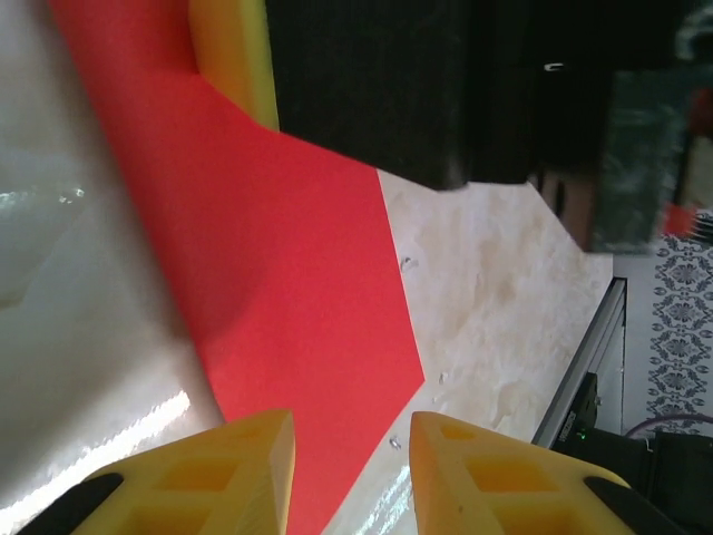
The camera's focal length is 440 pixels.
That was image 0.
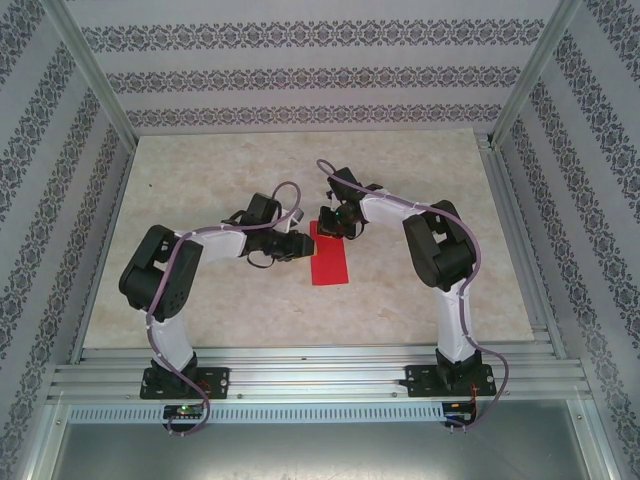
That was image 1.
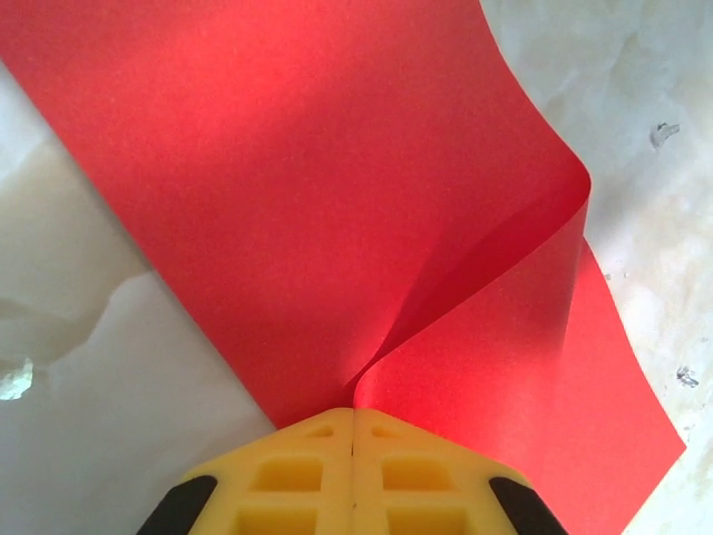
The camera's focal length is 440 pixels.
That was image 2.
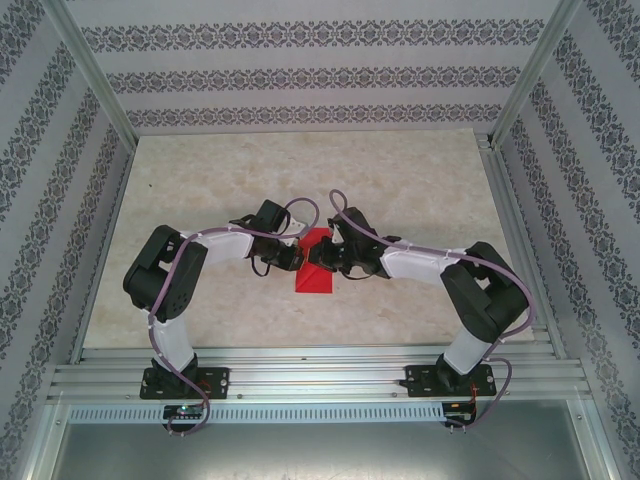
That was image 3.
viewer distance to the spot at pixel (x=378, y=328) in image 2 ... 3.8 inches
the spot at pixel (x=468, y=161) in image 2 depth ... 4.1 inches
